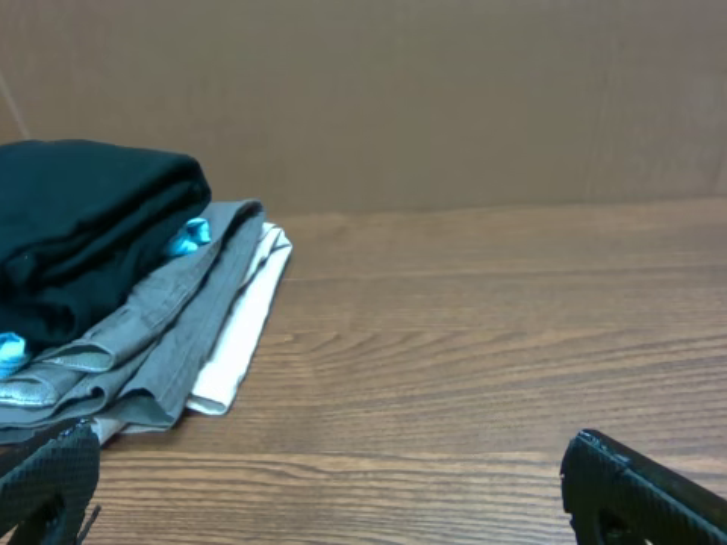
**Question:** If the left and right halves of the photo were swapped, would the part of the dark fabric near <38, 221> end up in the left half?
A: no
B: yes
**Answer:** A

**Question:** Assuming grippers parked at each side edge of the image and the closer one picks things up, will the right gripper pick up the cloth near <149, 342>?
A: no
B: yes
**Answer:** A

